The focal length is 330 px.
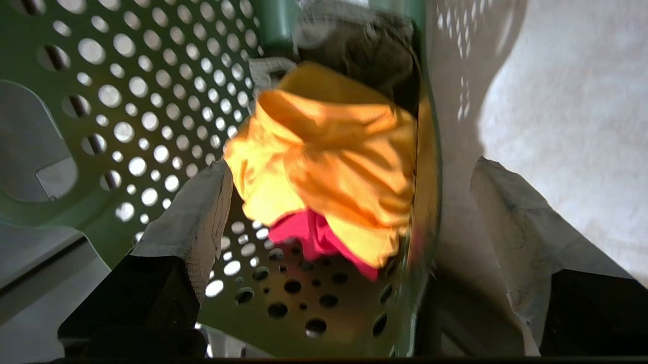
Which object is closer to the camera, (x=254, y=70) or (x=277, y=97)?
(x=277, y=97)

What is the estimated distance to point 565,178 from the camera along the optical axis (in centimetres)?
40.7

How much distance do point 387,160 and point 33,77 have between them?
11.46 inches

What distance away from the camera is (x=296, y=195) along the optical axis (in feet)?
0.993

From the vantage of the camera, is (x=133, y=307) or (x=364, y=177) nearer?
(x=133, y=307)

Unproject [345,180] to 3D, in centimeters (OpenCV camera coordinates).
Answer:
(1.7, -0.3, 27.8)

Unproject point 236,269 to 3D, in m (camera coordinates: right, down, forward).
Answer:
(-0.098, 0.094, 0.357)

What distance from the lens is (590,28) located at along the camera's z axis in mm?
329

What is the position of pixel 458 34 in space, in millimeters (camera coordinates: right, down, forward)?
(153, -173, 373)

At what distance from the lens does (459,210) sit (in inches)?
19.22

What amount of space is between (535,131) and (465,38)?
0.142 metres

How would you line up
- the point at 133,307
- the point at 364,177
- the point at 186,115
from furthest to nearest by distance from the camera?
the point at 186,115 > the point at 364,177 > the point at 133,307

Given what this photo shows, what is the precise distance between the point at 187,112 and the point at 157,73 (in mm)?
56

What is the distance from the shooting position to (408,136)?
0.905 ft

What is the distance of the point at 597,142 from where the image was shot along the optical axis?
37.4 cm

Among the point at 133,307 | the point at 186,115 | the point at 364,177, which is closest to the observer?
the point at 133,307

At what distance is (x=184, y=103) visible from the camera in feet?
1.243

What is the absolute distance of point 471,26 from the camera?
365 millimetres

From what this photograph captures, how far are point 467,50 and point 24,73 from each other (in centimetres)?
42.6

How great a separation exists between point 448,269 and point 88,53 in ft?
1.843

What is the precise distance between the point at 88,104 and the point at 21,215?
0.108 m

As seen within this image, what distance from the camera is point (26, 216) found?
271 mm

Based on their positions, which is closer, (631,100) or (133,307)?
(133,307)
